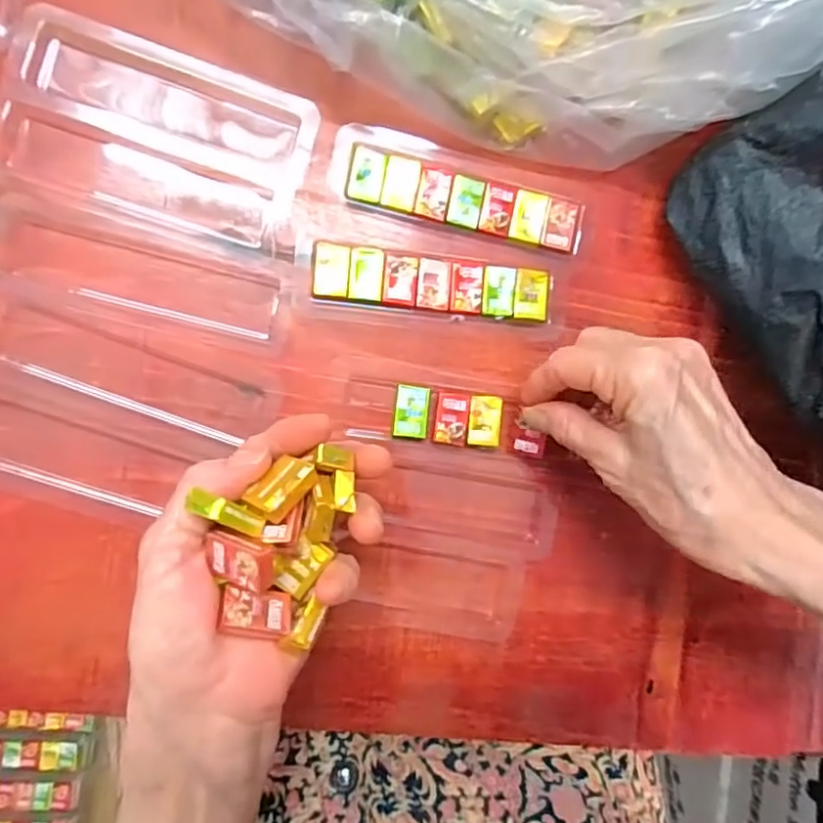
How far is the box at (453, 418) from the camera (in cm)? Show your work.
Endpoints: (453, 392), (447, 445)
Physical span ≈ 2.7 cm
Span in the image = √((453 − 447)² + (445 − 392)²) = 53 px
Focal length ≈ 600 px
Distance = focal length × physical span / span in the image = 600 × 2.7 / 53 = 30.6 cm
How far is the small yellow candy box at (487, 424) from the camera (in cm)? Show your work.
Endpoints: (487, 395), (482, 447)
Physical span ≈ 2.7 cm
Span in the image = √((487 − 482)² + (447 − 395)²) = 52 px
Distance = focal length × physical span / span in the image = 600 × 2.7 / 52 = 31.2 cm
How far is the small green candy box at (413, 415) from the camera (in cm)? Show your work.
Endpoints: (414, 385), (409, 438)
Physical span ≈ 2.7 cm
Span in the image = √((414 − 409)² + (438 − 385)²) = 53 px
Distance = focal length × physical span / span in the image = 600 × 2.7 / 53 = 30.6 cm
